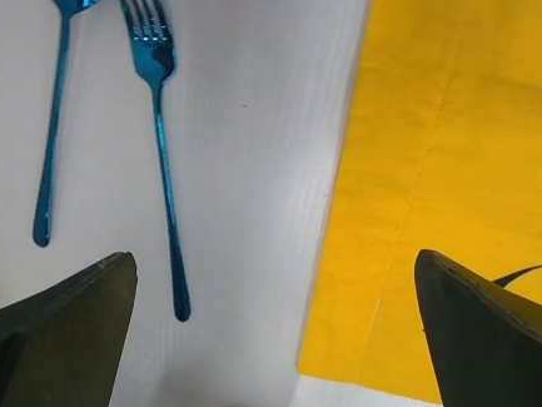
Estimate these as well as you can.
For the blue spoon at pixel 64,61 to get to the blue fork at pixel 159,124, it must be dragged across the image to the right.
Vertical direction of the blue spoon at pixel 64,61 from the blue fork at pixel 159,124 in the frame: up
